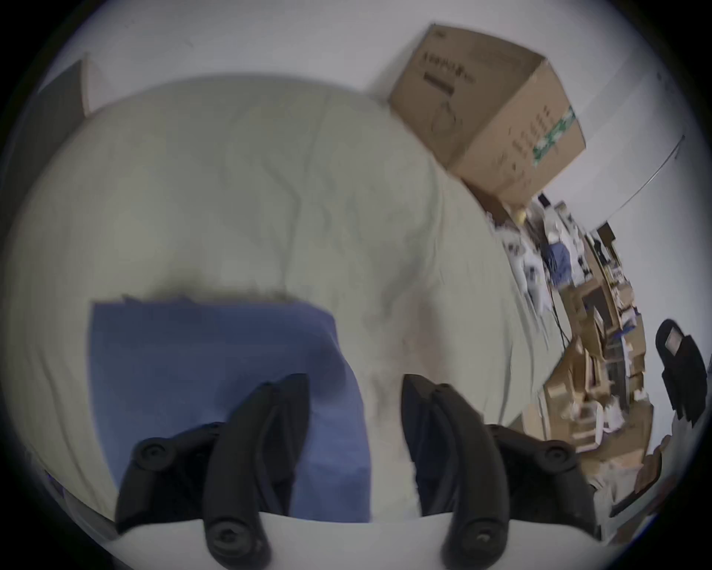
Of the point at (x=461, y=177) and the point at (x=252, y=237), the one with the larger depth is the point at (x=461, y=177).
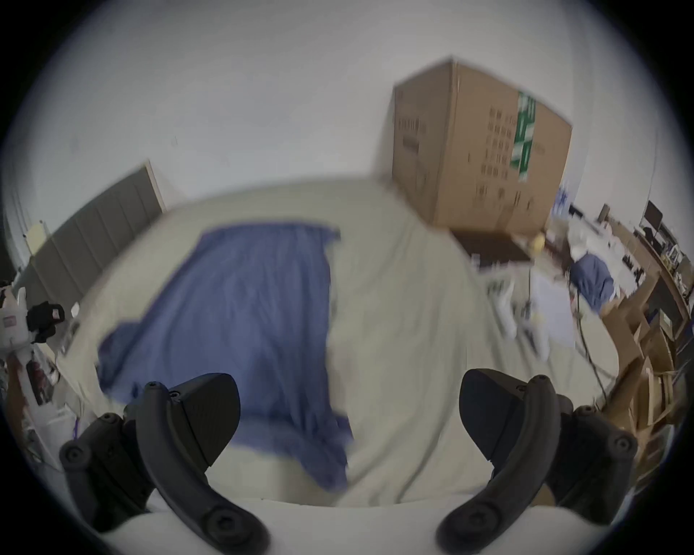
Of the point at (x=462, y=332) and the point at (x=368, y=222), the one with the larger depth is the point at (x=368, y=222).
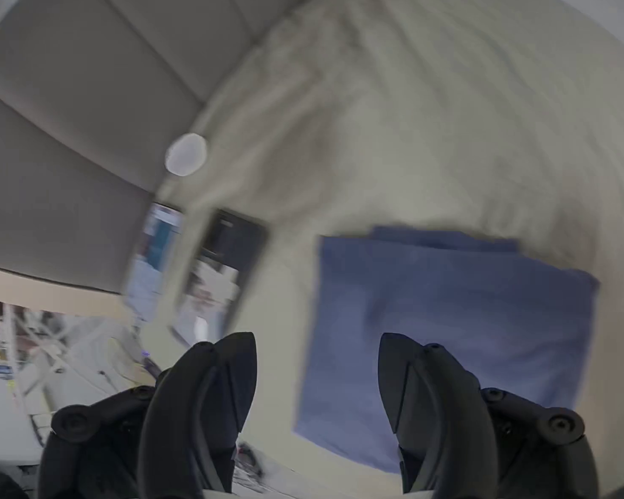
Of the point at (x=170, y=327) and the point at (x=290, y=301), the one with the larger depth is the point at (x=170, y=327).
